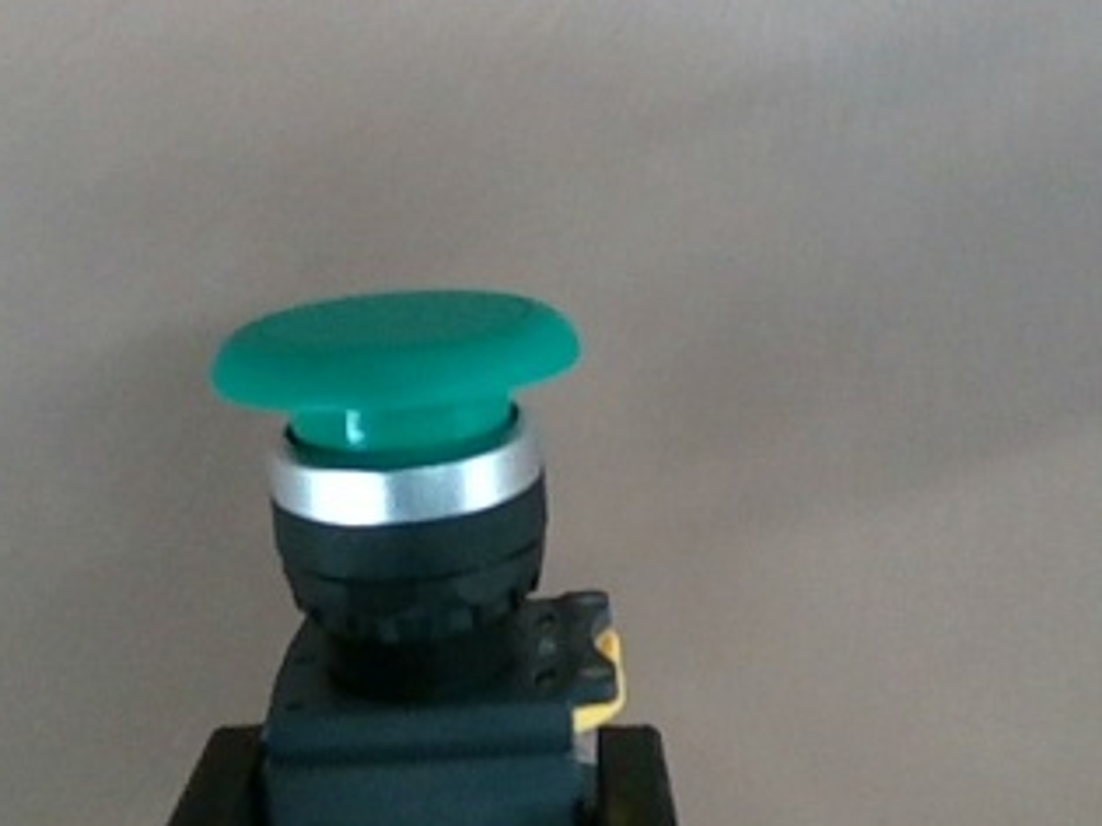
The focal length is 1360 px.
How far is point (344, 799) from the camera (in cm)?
13.9
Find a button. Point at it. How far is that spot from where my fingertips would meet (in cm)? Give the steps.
Where the fingertips would meet: pixel (433, 796), depth ~ 16.4 cm
Button: pixel (397, 362), depth ~ 14.0 cm
Ahead = object depth - fingertip depth = 14.0 - 16.4 = -2.4 cm
Right of the fingertips ~ -0.2 cm
Down from the fingertips ~ -5.4 cm
Distance = sqrt(ahead**2 + right**2 + down**2) = sqrt((-2.4)**2 + (-0.2)**2 + (-5.4)**2) = 5.9 cm
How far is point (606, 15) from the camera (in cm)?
22.4
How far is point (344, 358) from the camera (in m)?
0.14
